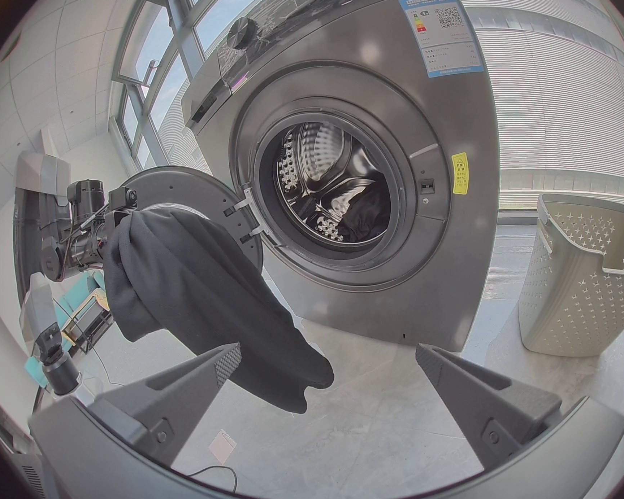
sensor-to-spot at pixel (x=162, y=246) distance: 19.7 centimeters.
the spot at pixel (x=377, y=154) depth (from camera): 23.7 centimeters.
the spot at pixel (x=369, y=105) camera range: 20.1 centimeters.
the spot at pixel (x=404, y=360) / the spot at pixel (x=403, y=307) distance: 20.6 centimeters.
spatial distance the spot at pixel (x=369, y=105) to the spot at pixel (x=162, y=246): 31.8 centimeters.
measured distance the spot at pixel (x=475, y=192) to the spot at pixel (x=291, y=239): 38.8 centimeters.
the spot at pixel (x=404, y=360) camera depth: 44.7 centimeters.
deeper object, the spot at pixel (x=291, y=239) vs the spot at pixel (x=403, y=307): The spot at pixel (x=291, y=239).
